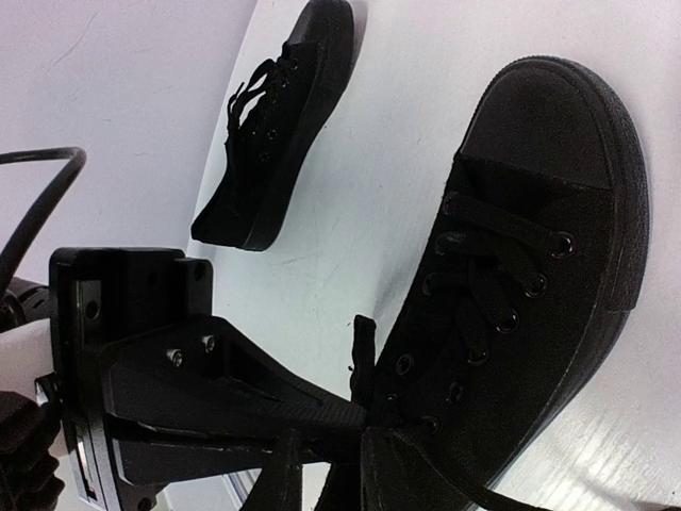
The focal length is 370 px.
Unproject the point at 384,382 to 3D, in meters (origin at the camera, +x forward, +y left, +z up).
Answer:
(0.139, -0.021, -0.050)

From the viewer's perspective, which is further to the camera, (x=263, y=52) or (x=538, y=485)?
(x=263, y=52)

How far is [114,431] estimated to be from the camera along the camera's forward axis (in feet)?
0.30

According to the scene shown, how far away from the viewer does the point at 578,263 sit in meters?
0.10

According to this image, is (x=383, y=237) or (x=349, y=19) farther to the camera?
(x=349, y=19)

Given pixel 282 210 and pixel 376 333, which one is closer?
pixel 376 333

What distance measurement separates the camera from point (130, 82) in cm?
47.7

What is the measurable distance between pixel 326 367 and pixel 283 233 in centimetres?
13.1

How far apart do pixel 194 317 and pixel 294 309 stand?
6.80 inches

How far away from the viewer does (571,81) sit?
98 mm

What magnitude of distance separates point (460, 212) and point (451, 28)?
14.5cm

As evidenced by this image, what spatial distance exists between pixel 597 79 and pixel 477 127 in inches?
2.05

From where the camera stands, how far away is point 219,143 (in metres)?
0.54

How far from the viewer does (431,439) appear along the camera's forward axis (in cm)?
11.8

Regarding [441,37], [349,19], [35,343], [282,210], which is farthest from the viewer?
[282,210]

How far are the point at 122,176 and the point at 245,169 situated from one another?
0.37 m

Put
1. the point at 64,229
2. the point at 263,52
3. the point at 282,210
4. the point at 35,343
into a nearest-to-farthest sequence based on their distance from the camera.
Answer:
the point at 35,343, the point at 282,210, the point at 263,52, the point at 64,229

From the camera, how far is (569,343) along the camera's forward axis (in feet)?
0.35

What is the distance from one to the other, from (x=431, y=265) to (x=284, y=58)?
0.23 meters

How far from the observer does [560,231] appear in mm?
104

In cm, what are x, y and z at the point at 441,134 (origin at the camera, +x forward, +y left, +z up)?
(19.8, -6.3, 7.0)

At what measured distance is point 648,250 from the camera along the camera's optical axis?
0.351 feet

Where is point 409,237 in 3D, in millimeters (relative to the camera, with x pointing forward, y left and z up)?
(213, -45, 11)
